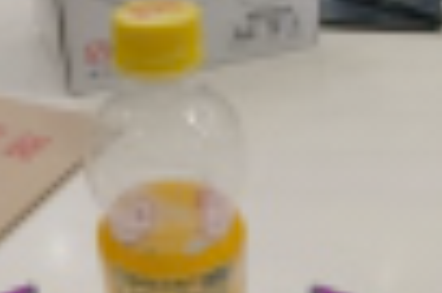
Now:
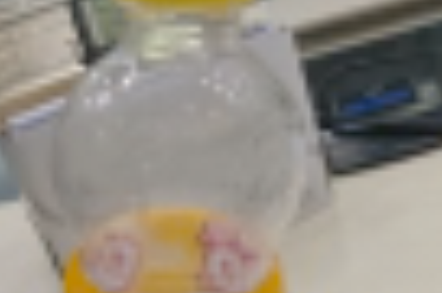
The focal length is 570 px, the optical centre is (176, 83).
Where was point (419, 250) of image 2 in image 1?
[390, 98]
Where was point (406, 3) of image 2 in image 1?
out of view
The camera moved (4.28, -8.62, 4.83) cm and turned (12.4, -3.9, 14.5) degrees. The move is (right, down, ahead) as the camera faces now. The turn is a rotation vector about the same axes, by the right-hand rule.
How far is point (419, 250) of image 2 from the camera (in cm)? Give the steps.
In image 1: (390, 98)
Lens distortion: too large to triangulate
Depth by eye ≈ 49.4 cm
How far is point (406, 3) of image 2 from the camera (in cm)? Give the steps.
In image 1: out of view, so can't triangulate
Depth by eye ≈ 171.7 cm
